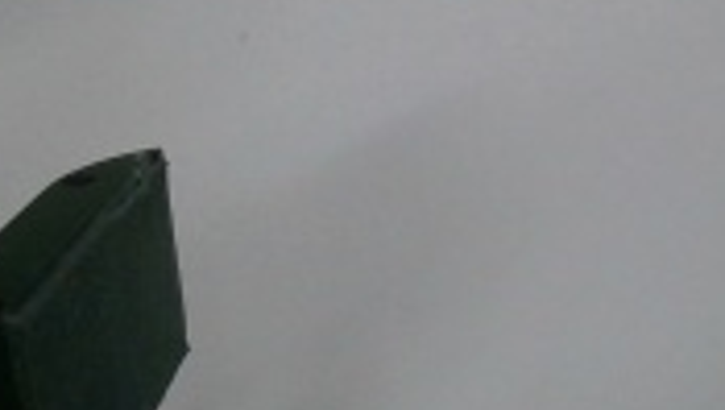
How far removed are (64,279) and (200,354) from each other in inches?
3.05

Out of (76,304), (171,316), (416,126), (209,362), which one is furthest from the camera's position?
(416,126)

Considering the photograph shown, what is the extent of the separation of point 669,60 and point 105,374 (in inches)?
6.56

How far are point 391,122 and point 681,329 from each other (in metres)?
0.074

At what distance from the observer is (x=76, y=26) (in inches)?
6.90

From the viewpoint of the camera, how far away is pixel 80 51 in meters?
0.173

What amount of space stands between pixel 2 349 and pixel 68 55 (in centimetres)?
11.0

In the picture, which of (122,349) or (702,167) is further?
(702,167)

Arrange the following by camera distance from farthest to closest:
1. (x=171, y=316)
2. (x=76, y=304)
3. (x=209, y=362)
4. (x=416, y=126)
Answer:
(x=416, y=126), (x=209, y=362), (x=171, y=316), (x=76, y=304)

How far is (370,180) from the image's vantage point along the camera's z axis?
179 millimetres

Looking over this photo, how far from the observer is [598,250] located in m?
0.186

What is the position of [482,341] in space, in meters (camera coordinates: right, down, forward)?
(0.023, 0.026, 0.171)

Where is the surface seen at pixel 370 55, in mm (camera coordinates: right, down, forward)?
(2, -31, 191)

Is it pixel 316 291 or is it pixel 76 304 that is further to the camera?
pixel 316 291

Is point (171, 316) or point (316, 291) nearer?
point (171, 316)

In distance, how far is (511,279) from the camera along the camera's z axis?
178 mm

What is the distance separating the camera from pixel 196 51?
18.0cm

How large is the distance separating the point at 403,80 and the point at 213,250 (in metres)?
0.056

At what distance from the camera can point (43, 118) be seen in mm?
166

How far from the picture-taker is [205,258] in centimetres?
16.4

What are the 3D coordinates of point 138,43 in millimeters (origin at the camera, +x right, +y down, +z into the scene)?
(-43, -31, 177)

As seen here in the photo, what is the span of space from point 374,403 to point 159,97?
70mm

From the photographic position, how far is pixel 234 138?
0.573ft
